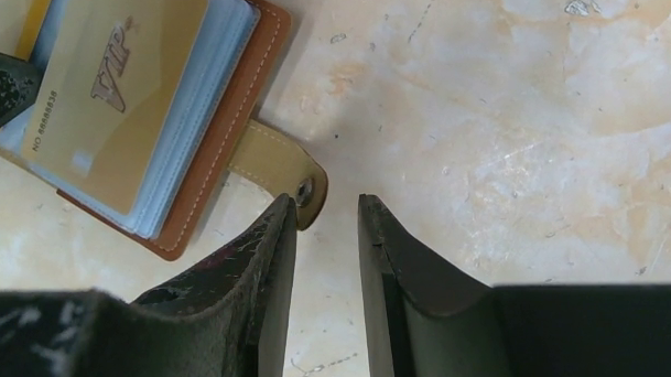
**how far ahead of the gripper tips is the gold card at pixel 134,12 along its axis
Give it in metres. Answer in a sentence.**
The approach-axis offset between the TCP and the gold card at pixel 134,12 is 0.062 m.

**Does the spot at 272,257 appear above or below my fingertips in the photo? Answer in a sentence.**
In the photo, the spot at 272,257 is below the fingertips.

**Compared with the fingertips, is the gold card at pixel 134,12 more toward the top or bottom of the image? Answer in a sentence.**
The gold card at pixel 134,12 is nearer the top of the image than the fingertips.

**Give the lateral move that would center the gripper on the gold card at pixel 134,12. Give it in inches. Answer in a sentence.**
Relative to the jaws, the side-to-side position of the gold card at pixel 134,12 is 2.7 in left.

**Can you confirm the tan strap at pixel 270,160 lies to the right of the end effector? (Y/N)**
N.

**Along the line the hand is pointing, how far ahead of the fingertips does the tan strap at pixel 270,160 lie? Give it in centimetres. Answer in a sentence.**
The gripper's remaining advance to be level with the tan strap at pixel 270,160 is 2.9 cm.

